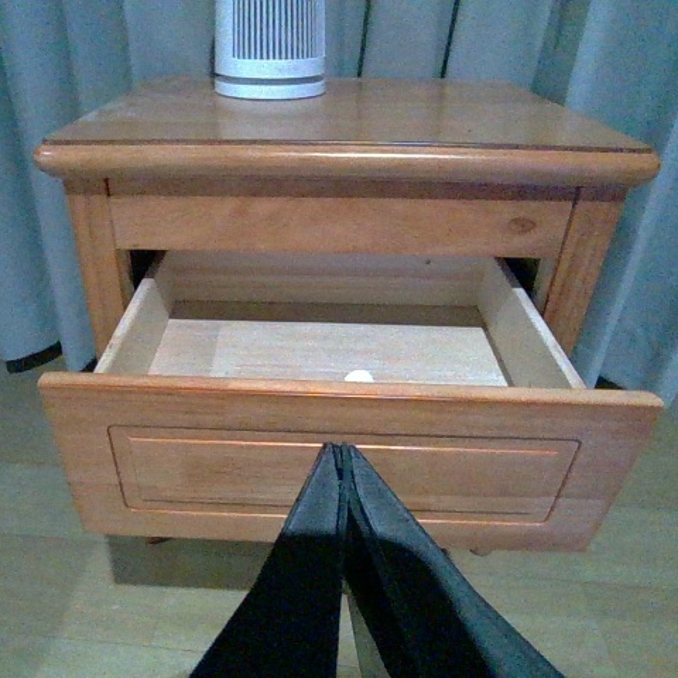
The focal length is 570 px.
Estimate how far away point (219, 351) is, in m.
0.556
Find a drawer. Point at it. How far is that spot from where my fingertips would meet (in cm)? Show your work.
Where the fingertips would meet: pixel (332, 465), depth: about 10.2 cm
Drawer: pixel (242, 360), depth: about 54.4 cm
Ahead = object depth - fingertip depth = 54.4 - 10.2 = 44.2 cm
Right of the fingertips: about -4.8 cm
Down from the fingertips: about -0.8 cm
Straight-line distance = sqrt(ahead^2 + right^2 + down^2) = sqrt(44.2^2 + (-4.8)^2 + (-0.8)^2) = 44.5 cm
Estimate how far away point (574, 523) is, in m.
0.389
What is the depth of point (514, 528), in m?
0.393
